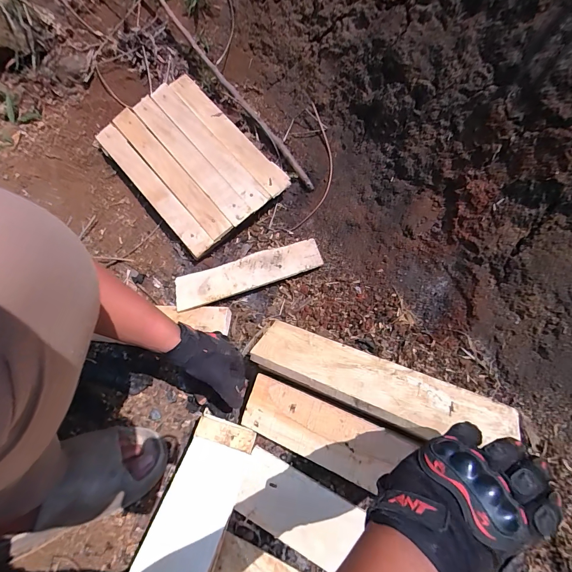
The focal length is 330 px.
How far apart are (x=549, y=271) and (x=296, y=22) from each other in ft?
2.55

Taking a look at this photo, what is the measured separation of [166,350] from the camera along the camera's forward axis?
473 mm

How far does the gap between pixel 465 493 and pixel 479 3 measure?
0.72 metres

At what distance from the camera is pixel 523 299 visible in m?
0.52

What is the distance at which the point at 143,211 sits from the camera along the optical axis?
0.80 meters

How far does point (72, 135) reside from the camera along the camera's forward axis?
2.836 ft

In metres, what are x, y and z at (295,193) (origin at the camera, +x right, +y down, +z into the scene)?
(0.021, -0.214, 0.752)

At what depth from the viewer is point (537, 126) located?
0.50 metres

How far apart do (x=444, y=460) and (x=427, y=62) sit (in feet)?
2.12

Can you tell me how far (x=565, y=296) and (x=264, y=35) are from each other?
34.58 inches

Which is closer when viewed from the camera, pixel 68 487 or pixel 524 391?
pixel 68 487

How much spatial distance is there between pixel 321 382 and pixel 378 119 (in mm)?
530

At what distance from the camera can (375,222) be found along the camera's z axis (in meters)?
0.67

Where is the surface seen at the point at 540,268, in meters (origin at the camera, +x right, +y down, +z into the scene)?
(0.398, -0.028, 0.512)

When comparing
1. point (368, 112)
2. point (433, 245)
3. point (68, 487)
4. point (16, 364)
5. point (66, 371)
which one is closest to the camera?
point (16, 364)

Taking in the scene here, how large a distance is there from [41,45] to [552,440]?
142.8cm

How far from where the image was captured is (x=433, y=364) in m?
0.55

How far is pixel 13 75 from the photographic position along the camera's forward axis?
893mm

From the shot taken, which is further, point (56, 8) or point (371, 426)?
point (56, 8)

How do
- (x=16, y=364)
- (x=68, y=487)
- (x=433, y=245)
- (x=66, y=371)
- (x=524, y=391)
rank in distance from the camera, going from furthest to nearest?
(x=433, y=245) → (x=524, y=391) → (x=68, y=487) → (x=66, y=371) → (x=16, y=364)

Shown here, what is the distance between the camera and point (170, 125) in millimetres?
784

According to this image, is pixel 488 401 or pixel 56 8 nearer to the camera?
pixel 488 401

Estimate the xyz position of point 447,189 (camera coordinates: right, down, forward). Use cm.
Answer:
(29.8, -17.9, 60.3)
